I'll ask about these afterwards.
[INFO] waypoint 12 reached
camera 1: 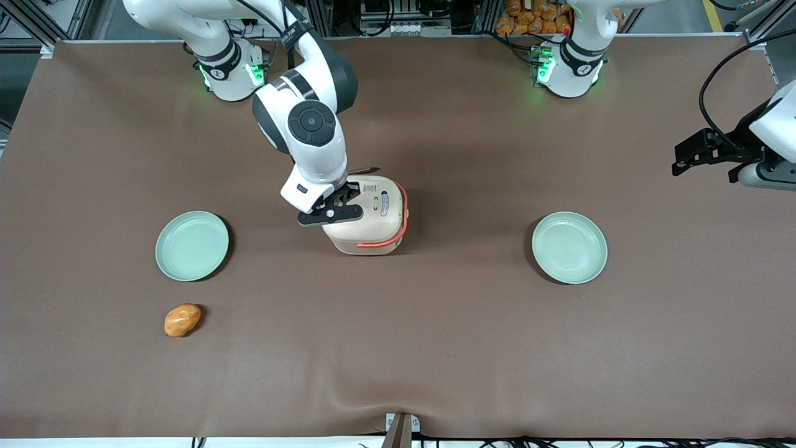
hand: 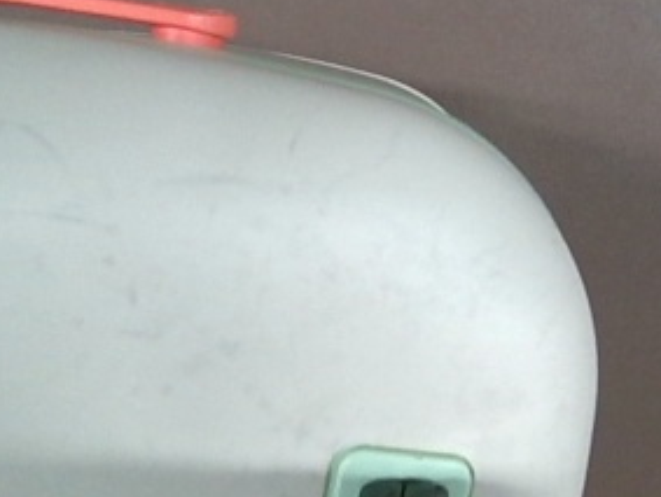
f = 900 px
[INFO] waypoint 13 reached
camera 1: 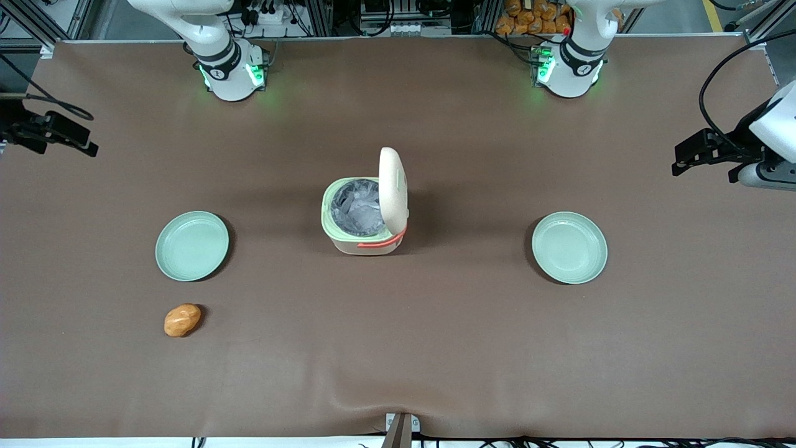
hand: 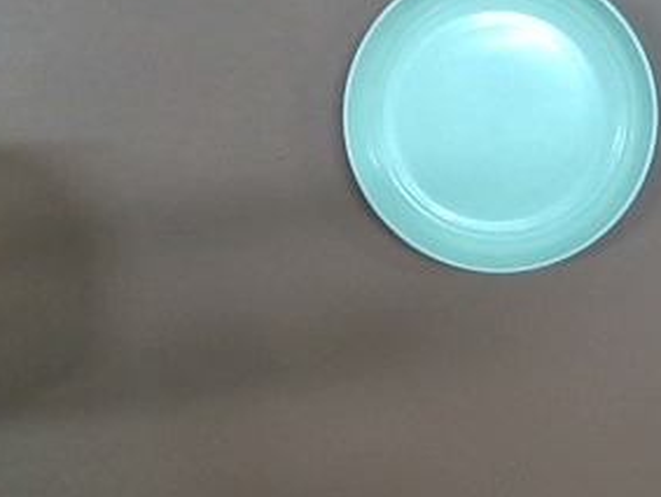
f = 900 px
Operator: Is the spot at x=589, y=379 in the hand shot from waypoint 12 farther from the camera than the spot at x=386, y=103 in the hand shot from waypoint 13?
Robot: No
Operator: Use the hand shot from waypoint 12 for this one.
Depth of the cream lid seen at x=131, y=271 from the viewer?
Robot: Roughly 150 mm
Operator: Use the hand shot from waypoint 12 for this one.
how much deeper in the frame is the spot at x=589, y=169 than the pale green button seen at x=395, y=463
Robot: Roughly 173 mm
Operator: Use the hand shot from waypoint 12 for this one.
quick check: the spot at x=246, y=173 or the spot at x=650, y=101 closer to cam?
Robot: The spot at x=246, y=173
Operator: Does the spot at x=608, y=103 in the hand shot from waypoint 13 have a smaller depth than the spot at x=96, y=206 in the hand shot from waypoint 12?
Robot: No
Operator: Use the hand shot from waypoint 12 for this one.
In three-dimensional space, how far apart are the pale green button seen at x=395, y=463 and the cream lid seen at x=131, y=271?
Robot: Roughly 54 mm
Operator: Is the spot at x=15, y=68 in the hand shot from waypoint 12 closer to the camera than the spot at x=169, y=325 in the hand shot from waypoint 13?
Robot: Yes
